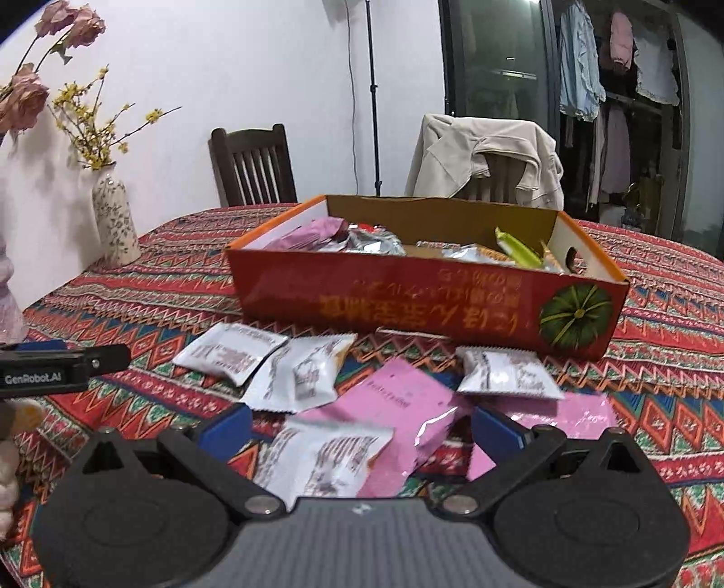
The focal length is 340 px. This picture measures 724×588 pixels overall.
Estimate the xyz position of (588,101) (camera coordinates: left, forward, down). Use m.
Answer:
(-1.611, 1.582, -1.605)

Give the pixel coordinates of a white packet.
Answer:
(326,456)

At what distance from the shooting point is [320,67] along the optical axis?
1224 mm

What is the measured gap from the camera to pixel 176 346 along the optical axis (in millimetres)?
269

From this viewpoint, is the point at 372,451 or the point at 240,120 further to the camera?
the point at 240,120

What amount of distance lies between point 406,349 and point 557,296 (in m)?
0.119

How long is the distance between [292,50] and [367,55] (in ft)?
1.779

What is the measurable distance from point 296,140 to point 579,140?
2.614 m

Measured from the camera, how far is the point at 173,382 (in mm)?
229

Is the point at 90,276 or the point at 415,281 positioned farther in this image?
the point at 90,276

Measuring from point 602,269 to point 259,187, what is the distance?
3.458 ft

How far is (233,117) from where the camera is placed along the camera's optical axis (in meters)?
0.853

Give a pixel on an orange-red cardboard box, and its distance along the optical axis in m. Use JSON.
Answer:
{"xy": [407, 304], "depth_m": 0.246}

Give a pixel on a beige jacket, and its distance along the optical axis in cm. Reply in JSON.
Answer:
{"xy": [485, 154], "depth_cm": 101.5}

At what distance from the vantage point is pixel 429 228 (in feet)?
1.403

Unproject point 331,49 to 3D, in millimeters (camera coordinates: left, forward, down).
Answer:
(161, 1257, -1387)

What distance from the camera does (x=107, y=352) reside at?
0.166m

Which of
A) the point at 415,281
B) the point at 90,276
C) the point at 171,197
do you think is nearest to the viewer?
the point at 415,281

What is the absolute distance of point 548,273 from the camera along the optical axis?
0.651 ft

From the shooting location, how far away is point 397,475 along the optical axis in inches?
6.09
